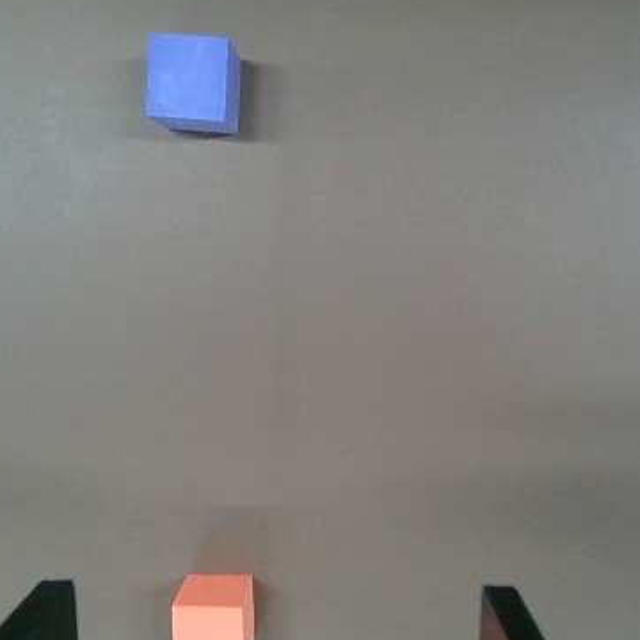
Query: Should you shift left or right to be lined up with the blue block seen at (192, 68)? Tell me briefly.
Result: Left!
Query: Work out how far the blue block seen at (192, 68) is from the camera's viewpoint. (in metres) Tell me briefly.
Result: 0.507 m or so.
